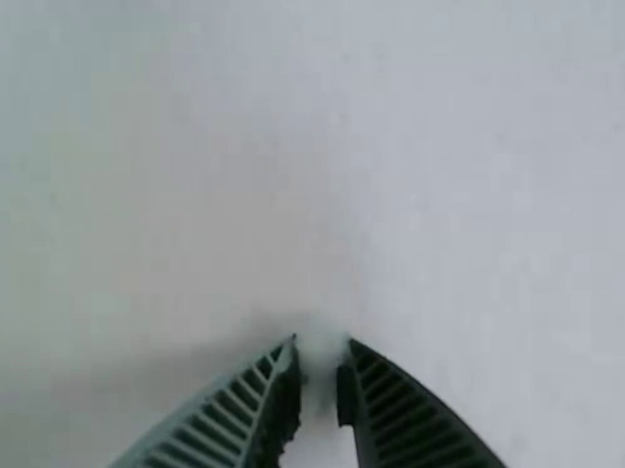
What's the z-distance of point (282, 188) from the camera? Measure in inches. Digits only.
6.1
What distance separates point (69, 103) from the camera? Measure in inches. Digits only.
6.0
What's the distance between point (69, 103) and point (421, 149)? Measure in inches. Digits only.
3.7
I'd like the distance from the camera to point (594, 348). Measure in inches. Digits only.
6.2
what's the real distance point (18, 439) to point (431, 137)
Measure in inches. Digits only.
5.4
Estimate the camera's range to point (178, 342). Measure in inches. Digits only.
6.0
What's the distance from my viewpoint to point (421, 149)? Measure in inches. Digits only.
6.2
